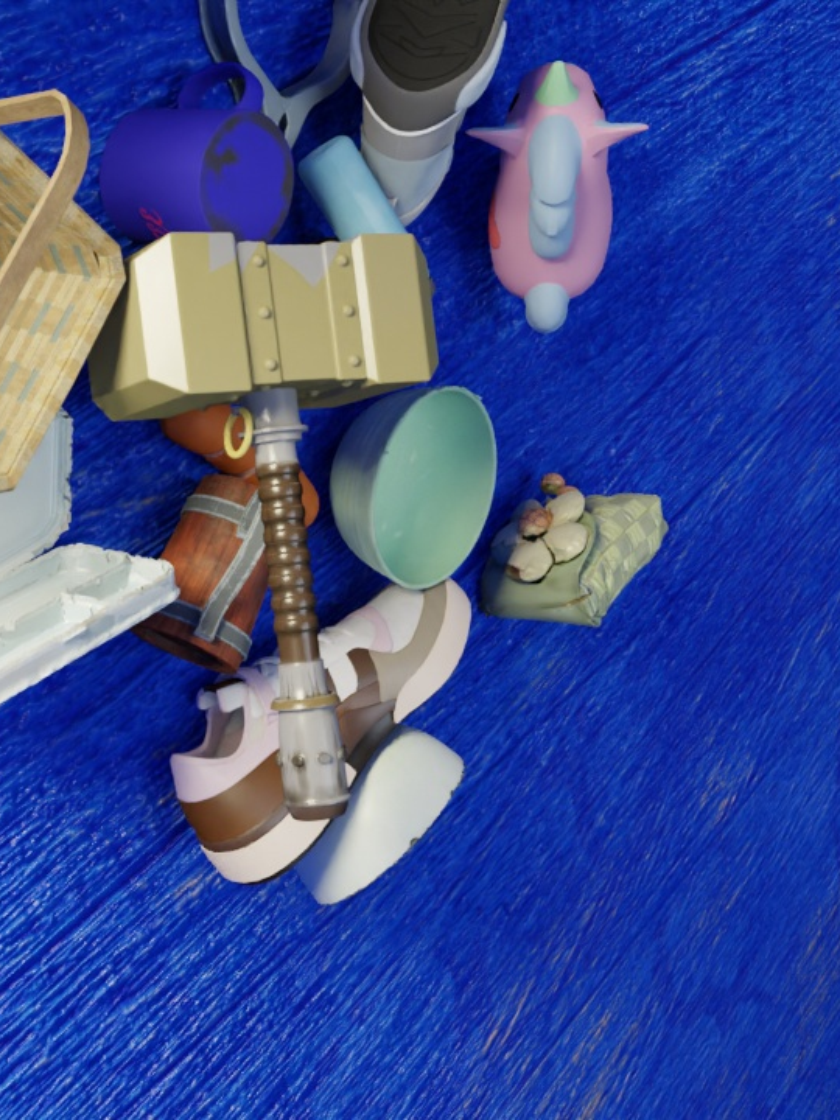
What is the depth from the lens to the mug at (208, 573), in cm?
91.5
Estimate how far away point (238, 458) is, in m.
0.936
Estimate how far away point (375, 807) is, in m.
1.040
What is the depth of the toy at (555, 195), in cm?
106.0
